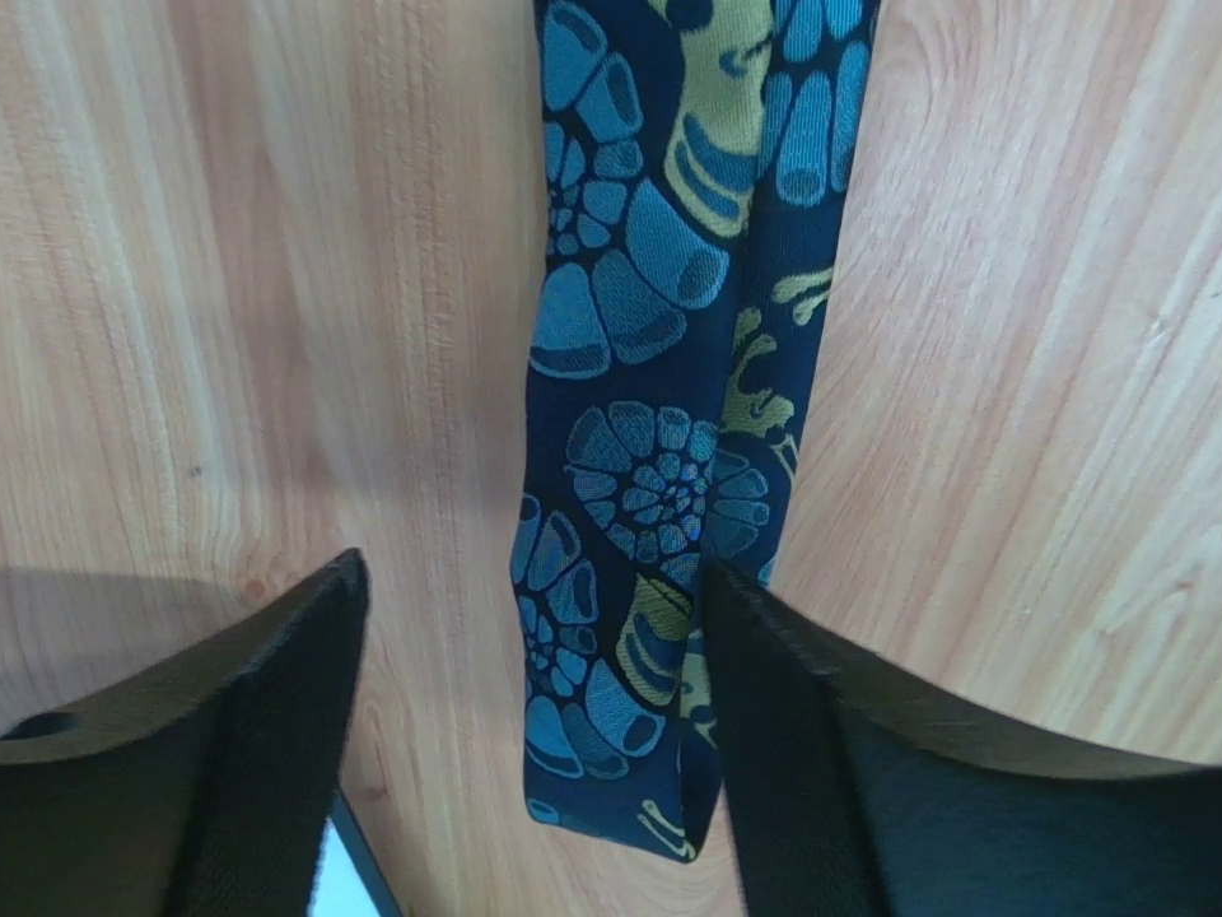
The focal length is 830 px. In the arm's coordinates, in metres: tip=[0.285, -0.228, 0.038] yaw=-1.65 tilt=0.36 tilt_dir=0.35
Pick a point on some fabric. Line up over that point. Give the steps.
Fabric: pixel (704, 91)
Where the gripper would land: (554, 489)
Offset right in the picture: about 0.022 m
Offset up in the picture: about 0.080 m
Picture right, in the arm's axes = (cos(yaw), sin(yaw)) = (cos(-1.65), sin(-1.65)) = (-0.079, -0.997)
Picture up, in the arm's axes = (-sin(yaw), cos(yaw)) = (0.997, -0.079)
Move = offset right * picture right + offset up * picture up = 0.022 * (-0.079, -0.997) + 0.080 * (0.997, -0.079) = (0.078, -0.028) m
Target = tip + move = (0.285, -0.228) + (0.078, -0.028) = (0.363, -0.256) m
Length of the move = sqrt(0.078^2 + (-0.028)^2) = 0.083 m
Lined up already (within 0.02 m)? 0.083 >= 0.02, so no
